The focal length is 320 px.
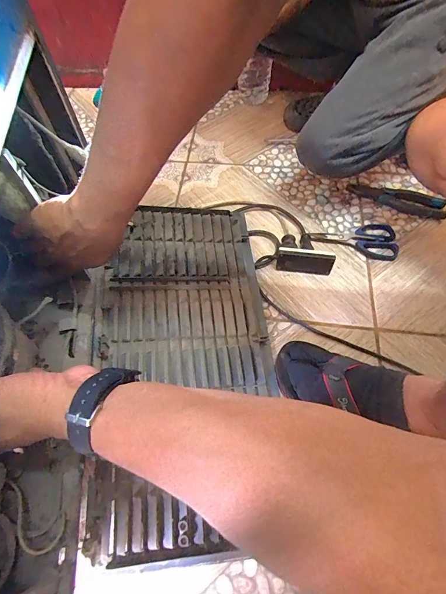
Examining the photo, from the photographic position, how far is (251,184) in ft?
2.435

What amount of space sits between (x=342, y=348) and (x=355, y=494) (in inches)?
16.36

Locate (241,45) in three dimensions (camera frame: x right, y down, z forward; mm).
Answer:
(13, -176, 226)

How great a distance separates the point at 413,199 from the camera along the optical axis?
71.2 cm

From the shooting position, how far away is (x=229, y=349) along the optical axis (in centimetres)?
51.9

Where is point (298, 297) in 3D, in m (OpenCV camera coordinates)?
(0.138, 0.001, 0.596)

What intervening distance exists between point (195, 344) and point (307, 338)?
19.4 centimetres

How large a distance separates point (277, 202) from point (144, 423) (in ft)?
1.957

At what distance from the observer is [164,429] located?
21.2 centimetres

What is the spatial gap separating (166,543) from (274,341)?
0.320 metres

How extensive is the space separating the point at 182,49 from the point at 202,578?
1.795 ft

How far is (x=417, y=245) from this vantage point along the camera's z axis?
0.652 m

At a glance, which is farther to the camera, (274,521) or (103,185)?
(103,185)

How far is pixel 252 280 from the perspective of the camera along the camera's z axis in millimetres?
604

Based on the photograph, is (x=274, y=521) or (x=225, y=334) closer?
(x=274, y=521)

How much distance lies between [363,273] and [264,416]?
0.496m

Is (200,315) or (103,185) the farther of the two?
(200,315)

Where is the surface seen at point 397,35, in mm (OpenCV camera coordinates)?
(269, -404, 506)

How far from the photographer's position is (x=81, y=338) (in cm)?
45.9

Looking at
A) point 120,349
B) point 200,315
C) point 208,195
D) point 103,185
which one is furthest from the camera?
point 208,195

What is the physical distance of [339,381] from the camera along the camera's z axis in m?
0.462

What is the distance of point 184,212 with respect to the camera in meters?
0.629

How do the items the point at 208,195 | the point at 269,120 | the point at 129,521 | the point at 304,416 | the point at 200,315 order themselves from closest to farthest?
1. the point at 304,416
2. the point at 129,521
3. the point at 200,315
4. the point at 208,195
5. the point at 269,120
